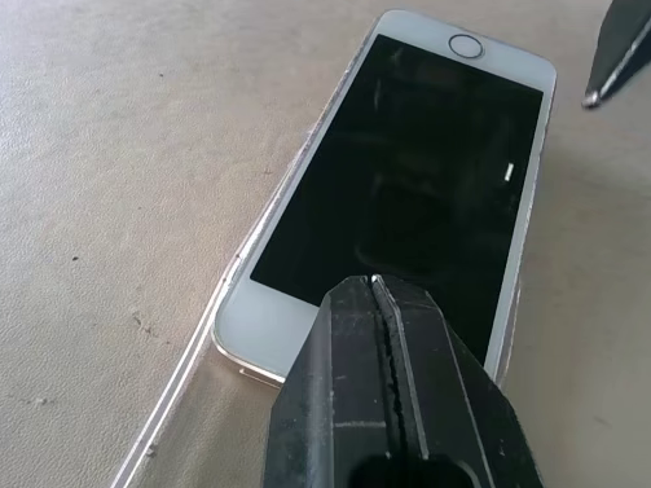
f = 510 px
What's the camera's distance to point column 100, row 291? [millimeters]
107
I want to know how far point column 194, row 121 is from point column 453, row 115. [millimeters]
72
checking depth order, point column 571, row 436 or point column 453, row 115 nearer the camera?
point column 571, row 436
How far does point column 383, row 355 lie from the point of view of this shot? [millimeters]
67
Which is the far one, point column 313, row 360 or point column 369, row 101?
point column 369, row 101
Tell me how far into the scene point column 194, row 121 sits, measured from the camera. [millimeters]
144
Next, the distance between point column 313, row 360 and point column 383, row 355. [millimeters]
9
